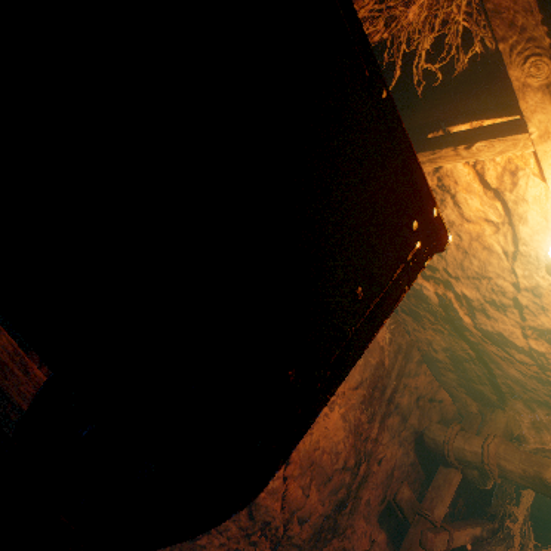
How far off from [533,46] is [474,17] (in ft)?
2.05

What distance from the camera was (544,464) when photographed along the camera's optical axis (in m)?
5.34

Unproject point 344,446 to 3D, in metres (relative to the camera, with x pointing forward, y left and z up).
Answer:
(5.76, -0.78, -1.90)

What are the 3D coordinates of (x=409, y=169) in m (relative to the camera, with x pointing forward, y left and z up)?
(1.03, -0.29, 0.24)

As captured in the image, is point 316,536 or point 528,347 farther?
point 316,536

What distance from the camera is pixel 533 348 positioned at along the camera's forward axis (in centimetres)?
502

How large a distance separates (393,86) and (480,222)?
5.04 feet

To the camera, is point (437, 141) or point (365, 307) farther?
point (437, 141)

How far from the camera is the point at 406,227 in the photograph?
104 centimetres

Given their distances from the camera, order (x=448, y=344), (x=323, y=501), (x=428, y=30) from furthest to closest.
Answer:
(x=448, y=344)
(x=323, y=501)
(x=428, y=30)

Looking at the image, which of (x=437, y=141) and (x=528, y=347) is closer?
(x=437, y=141)

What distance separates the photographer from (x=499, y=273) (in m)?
4.71

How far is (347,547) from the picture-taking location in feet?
19.2

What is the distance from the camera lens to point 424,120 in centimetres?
385

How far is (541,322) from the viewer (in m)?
4.74

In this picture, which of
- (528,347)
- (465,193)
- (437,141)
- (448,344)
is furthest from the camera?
(448,344)

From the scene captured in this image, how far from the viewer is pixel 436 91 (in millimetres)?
3932

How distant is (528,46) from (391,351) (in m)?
4.25

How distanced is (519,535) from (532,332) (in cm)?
292

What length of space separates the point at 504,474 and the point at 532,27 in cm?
473

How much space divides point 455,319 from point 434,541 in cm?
239

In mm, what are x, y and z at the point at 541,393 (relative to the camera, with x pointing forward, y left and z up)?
(5571, -2920, -1239)

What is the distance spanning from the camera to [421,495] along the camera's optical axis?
22.2 ft
